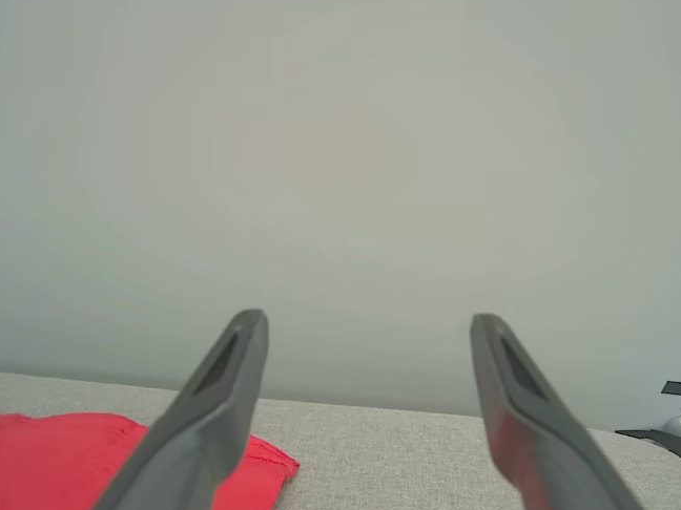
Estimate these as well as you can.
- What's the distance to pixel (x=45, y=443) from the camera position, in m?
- approximately 0.376m
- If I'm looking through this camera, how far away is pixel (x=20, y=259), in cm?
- approximately 63.3cm
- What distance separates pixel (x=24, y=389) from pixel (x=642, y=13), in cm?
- approximately 59.1cm
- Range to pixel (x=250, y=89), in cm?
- approximately 48.0cm
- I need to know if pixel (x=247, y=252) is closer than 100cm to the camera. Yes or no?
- yes
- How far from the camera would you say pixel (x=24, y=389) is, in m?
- approximately 0.438m
